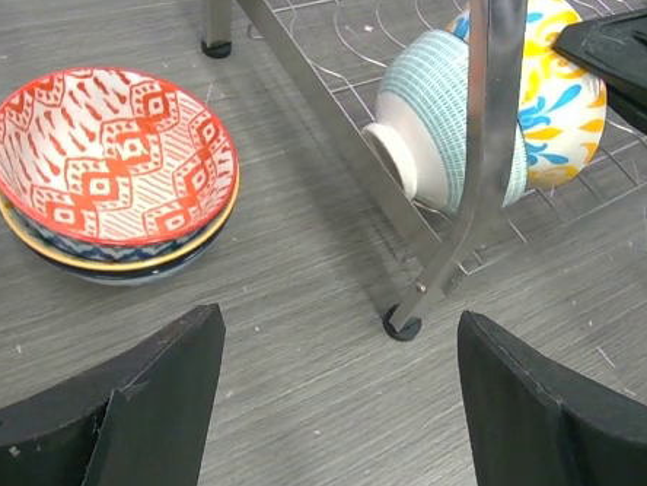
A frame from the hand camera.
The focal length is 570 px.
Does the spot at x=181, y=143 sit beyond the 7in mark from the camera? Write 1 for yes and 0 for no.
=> 1
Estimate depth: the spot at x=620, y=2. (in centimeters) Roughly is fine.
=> approximately 60cm
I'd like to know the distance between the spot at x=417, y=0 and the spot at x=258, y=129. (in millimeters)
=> approximately 226mm
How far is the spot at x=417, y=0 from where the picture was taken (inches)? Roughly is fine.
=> approximately 21in
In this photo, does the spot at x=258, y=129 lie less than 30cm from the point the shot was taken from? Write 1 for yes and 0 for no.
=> 0
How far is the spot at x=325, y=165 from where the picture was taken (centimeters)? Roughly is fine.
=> approximately 41cm
